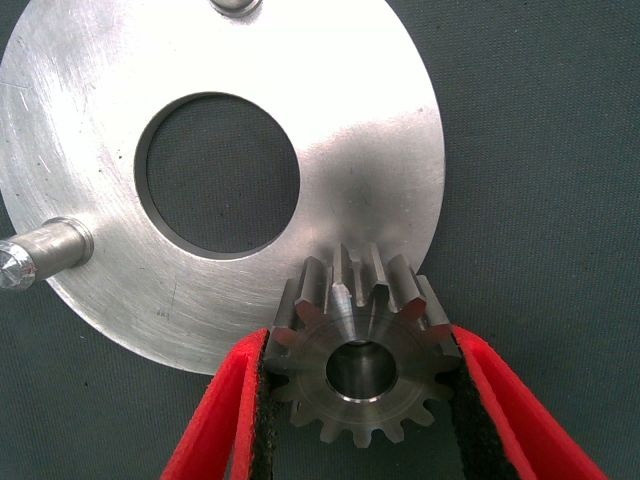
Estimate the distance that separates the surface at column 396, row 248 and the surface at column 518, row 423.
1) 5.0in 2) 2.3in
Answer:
2) 2.3in
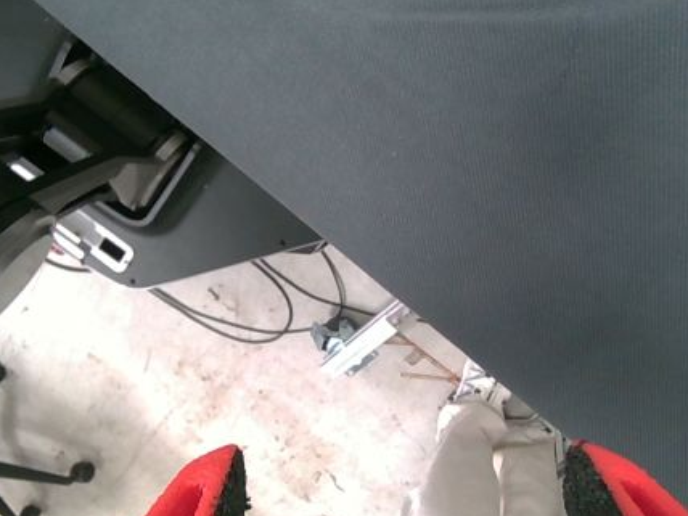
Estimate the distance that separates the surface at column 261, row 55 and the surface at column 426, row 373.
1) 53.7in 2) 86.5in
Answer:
1) 53.7in
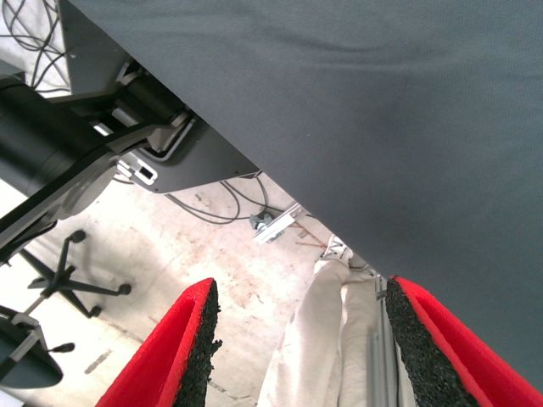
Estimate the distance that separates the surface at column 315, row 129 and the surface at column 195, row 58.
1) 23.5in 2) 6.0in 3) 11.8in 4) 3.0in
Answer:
4) 3.0in
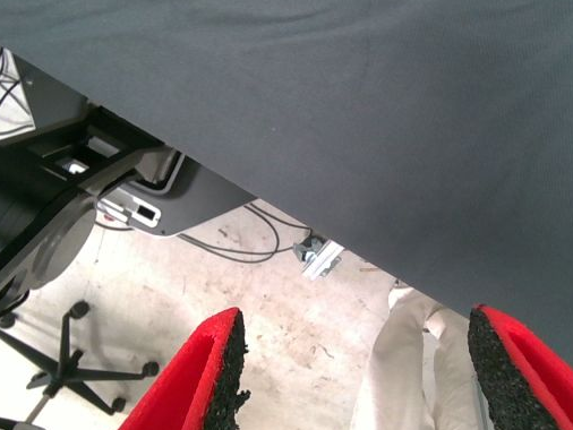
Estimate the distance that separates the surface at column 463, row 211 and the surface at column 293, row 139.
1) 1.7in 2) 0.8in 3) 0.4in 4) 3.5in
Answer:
4) 3.5in
